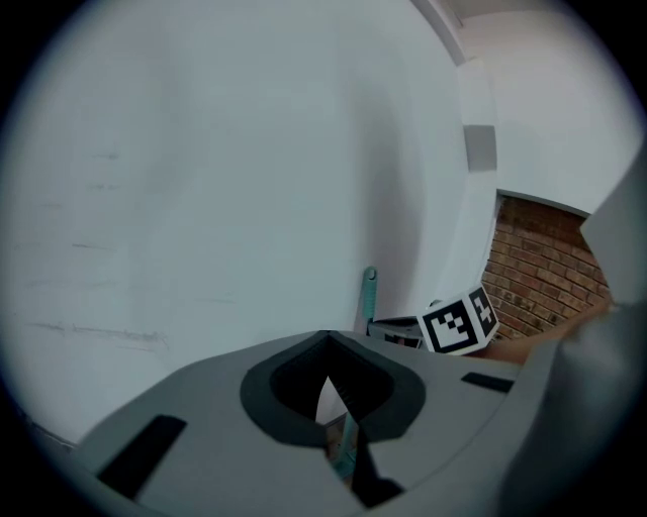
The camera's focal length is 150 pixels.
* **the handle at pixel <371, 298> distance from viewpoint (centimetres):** 30
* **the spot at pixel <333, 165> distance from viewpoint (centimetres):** 18
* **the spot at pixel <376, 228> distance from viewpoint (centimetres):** 26
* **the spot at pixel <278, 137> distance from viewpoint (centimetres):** 14
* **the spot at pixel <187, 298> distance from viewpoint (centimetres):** 14
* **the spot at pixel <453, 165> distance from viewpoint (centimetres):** 39
